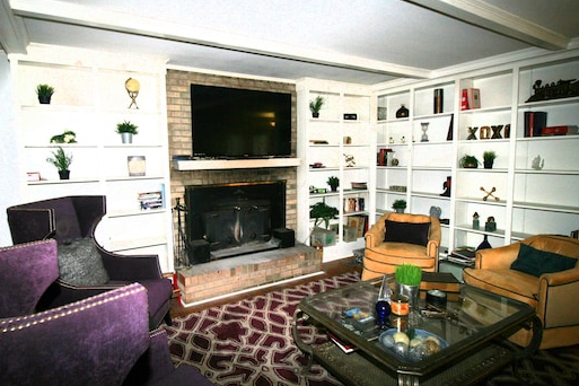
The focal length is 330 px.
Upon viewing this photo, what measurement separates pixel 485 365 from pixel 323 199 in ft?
10.4

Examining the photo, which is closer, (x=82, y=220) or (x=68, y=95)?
(x=82, y=220)

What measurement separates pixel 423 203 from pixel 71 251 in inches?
180

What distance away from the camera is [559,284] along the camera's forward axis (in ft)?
8.25

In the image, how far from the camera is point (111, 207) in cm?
355

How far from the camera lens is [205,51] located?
3202mm

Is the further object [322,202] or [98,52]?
[322,202]

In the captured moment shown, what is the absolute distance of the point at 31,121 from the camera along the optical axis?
317 centimetres

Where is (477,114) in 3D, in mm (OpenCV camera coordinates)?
(2431, -1019, 4416)

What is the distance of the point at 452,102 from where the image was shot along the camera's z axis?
15.1 ft

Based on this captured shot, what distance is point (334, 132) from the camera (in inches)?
202

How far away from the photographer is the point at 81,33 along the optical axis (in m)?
2.62

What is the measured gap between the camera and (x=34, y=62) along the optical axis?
291cm

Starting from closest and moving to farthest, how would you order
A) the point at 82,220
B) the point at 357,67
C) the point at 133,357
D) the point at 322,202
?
the point at 133,357
the point at 82,220
the point at 357,67
the point at 322,202

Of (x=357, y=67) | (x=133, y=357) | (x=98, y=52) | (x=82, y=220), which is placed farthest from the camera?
(x=357, y=67)

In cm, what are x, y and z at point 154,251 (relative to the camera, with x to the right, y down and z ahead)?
(-161, 69, 375)

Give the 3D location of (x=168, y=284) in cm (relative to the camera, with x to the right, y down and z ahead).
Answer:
(-98, 75, 257)

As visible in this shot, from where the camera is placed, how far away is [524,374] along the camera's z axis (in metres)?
2.33

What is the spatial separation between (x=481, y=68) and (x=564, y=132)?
44.3 inches

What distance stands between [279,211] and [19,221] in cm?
304

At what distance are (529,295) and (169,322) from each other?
2888 mm

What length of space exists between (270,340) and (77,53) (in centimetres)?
322
